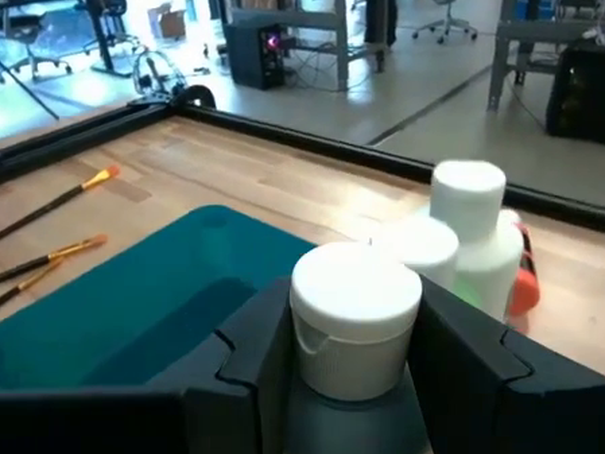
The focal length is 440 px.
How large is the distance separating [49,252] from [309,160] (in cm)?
30.6

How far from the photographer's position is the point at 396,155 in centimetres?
51.7

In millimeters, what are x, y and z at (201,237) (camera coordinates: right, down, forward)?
(-81, 8, 356)

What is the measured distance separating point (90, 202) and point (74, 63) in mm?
5096

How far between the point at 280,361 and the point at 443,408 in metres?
0.032

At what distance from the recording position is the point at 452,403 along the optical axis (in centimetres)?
7.8

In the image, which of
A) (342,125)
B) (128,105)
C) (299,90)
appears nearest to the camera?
(128,105)

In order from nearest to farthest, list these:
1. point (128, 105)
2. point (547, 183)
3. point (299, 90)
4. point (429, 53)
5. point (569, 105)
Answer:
point (128, 105)
point (547, 183)
point (569, 105)
point (299, 90)
point (429, 53)

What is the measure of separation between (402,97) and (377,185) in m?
2.999

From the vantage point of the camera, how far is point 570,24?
242.5cm

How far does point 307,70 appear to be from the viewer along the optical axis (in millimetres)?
3773

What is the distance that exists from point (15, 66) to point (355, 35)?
3398 millimetres

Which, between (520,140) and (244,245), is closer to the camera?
(244,245)

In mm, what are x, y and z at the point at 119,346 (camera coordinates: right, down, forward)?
(-132, 87, 321)

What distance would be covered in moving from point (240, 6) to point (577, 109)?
3002 mm

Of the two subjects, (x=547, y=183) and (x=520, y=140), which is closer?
(x=547, y=183)

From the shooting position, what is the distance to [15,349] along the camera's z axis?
266 mm

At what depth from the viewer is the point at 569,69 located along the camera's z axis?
2.314 m

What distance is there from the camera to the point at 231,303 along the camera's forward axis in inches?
13.91

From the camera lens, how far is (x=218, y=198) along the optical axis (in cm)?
49.9

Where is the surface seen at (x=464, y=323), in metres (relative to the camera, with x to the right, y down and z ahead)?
(0.029, 0.017, 0.078)

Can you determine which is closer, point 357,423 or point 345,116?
point 357,423

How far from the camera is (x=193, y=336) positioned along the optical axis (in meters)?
0.329
